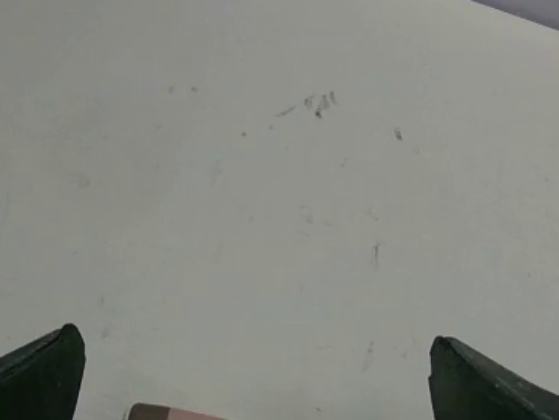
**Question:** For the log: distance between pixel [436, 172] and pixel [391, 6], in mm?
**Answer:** approx. 159 millimeters

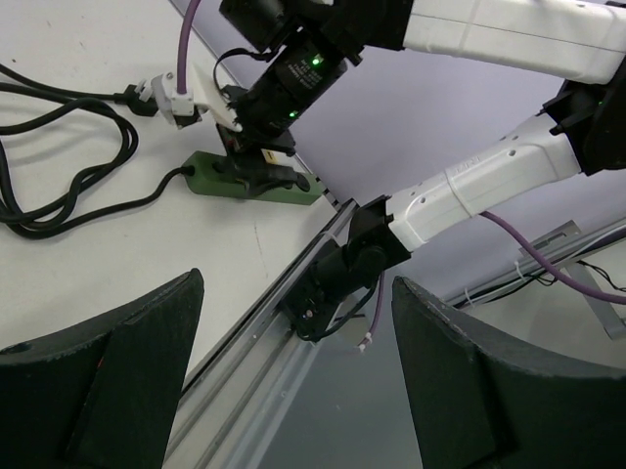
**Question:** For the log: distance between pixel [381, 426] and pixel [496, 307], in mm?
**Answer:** approx. 427 millimeters

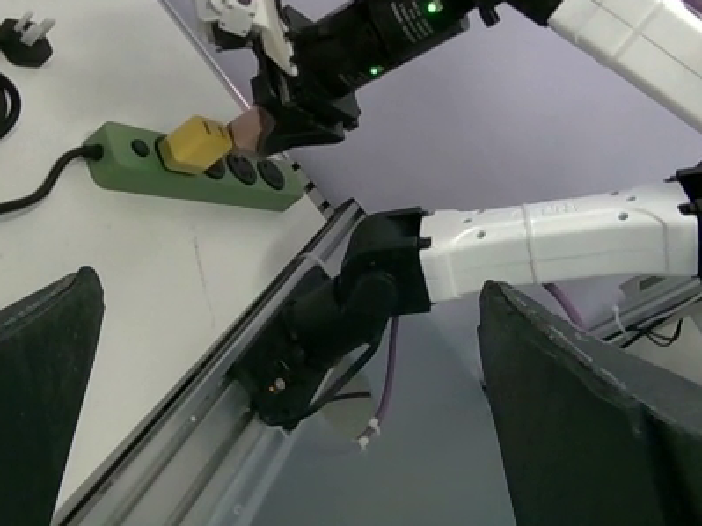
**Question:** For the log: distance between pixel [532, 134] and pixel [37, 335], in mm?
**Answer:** approx. 729 millimeters

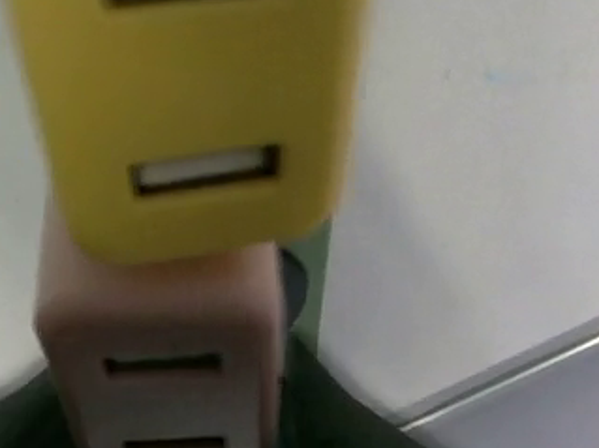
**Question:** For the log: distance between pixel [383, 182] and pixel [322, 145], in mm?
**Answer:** approx. 126 millimeters

